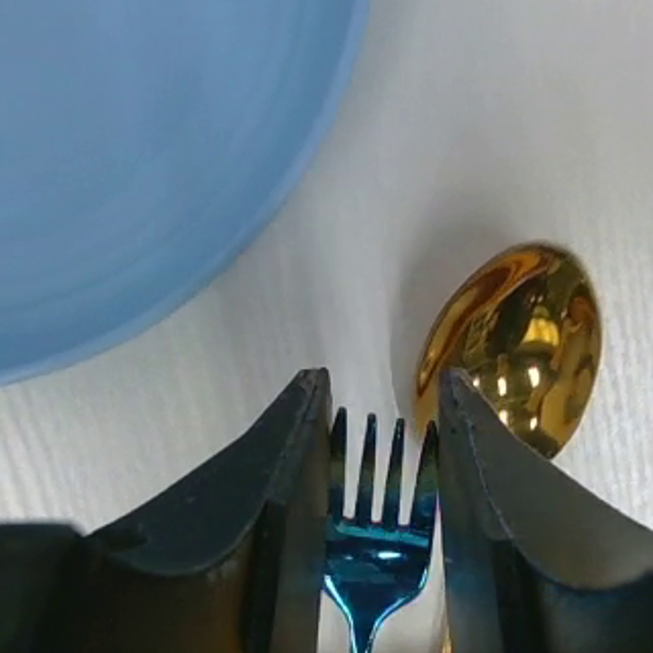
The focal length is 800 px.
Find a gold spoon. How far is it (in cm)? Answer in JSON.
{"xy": [519, 327], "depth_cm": 16.8}
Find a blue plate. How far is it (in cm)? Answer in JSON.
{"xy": [37, 41], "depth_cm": 18.3}
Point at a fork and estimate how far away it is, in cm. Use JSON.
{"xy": [378, 562], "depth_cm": 15.4}
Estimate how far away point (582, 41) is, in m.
0.193
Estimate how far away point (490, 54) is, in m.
0.192
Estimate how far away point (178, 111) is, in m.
0.185
